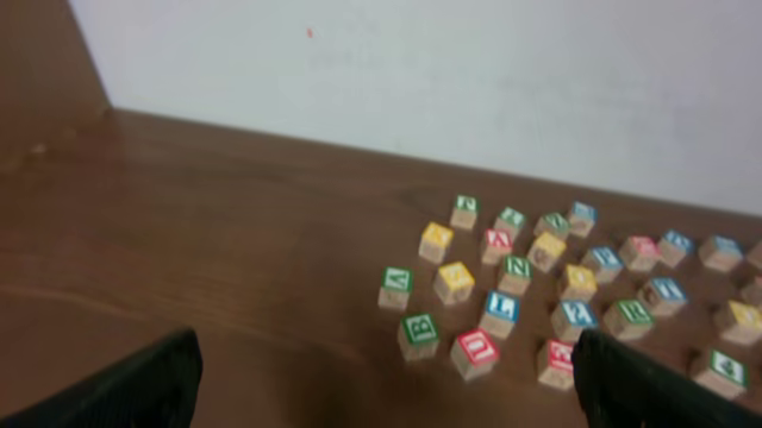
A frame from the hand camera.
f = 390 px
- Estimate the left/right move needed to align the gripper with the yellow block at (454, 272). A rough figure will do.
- Estimate: 8 centimetres right.
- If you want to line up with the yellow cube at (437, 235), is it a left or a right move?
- I'm going with right.
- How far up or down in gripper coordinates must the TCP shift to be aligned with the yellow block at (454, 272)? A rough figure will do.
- The gripper should go 17 centimetres down.
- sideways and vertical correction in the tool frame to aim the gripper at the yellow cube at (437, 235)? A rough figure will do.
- Go 6 centimetres right and 15 centimetres down.
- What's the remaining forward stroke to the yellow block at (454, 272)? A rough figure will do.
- Estimated 27 centimetres.
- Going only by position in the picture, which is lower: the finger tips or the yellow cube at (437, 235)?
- In the picture, the finger tips appear lower than the yellow cube at (437, 235).
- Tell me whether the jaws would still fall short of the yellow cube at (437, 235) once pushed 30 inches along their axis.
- No
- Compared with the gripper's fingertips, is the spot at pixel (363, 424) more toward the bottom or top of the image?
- The spot at pixel (363, 424) is nearer the bottom of the image than the gripper's fingertips.
